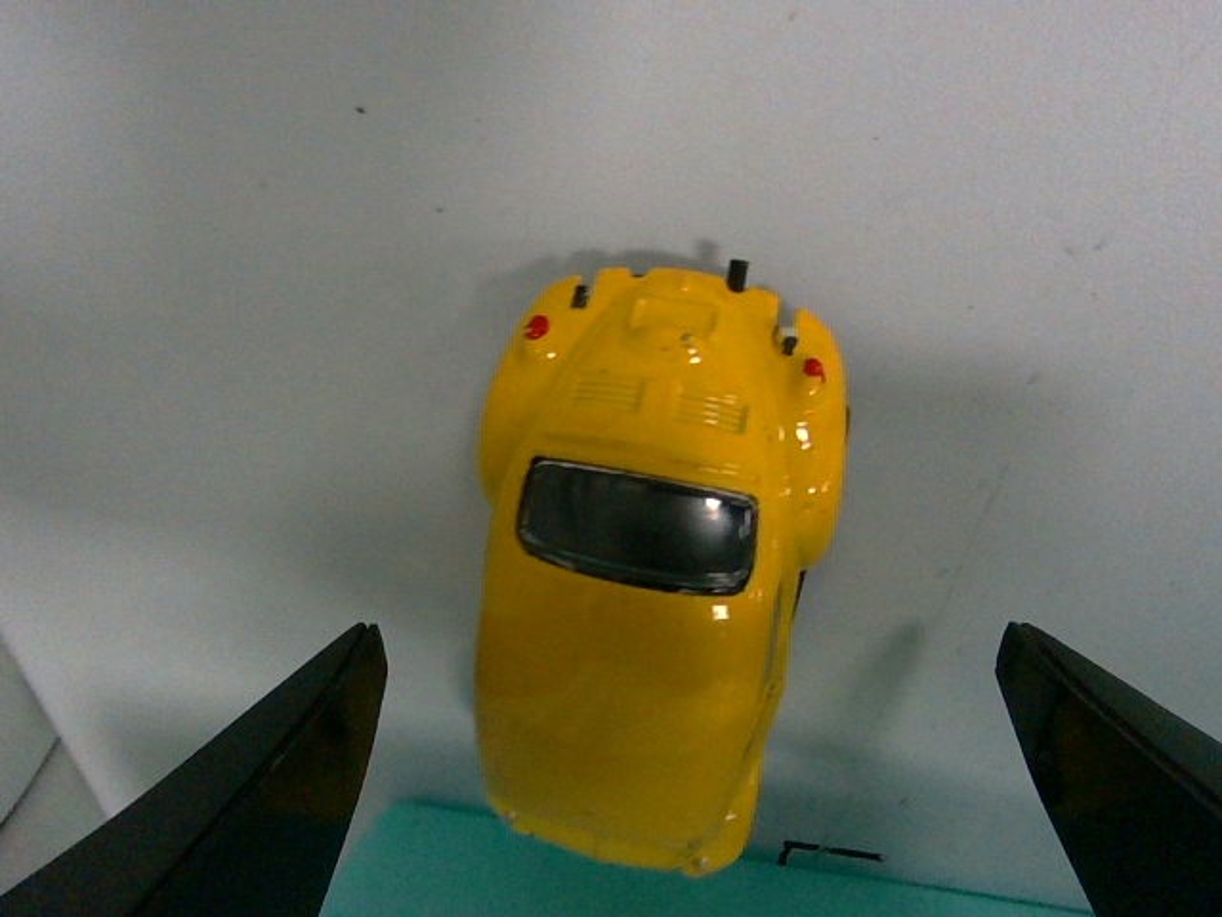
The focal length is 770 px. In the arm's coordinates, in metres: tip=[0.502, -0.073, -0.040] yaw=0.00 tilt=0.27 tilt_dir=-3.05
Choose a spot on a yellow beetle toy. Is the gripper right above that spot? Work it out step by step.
Yellow beetle toy: at (652, 575)
Going straight down, the gripper lands at: (677, 630)
Gap right in the image ≈ -0.001 m
Gap up in the image ≈ 0.023 m
Image right, in the arm's axes = (cos(yaw), sin(yaw)) = (cos(0.00), sin(0.00)) = (1.000, 0.000)
Image up, in the arm's axes = (-sin(yaw), cos(yaw)) = (0.000, 1.000)
Move = gap right * image right + gap up * image up = -0.001 * (1.000, 0.000) + 0.023 * (0.000, 1.000) = (-0.001, 0.023) m
Goal = tip + move = (0.502, -0.073) + (-0.001, 0.023) = (0.501, -0.050) m
Length of the move = sqrt((-0.001)^2 + 0.023^2) = 0.023 m
Lined up (within 0.02 m)? 0.023 >= 0.02, so no
